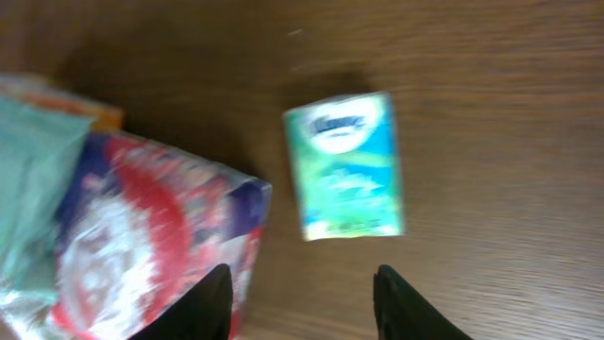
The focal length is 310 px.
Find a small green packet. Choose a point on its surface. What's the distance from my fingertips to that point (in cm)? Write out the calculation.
Where the fingertips would meet: pixel (298, 281), depth ≈ 9.5 cm
Small green packet: pixel (341, 127), depth ≈ 16.0 cm
Ahead = object depth − fingertip depth = 16.0 − 9.5 = 6.5 cm
Right of the fingertips ≈ 2.2 cm
Down from the fingertips ≈ -5.6 cm
Distance = √(ahead² + right² + down²) = √(6.5² + 2.2² + (-5.6)²) = 8.9 cm
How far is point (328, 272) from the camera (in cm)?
19.9
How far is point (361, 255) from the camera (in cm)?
19.2
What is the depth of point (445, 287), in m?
0.181
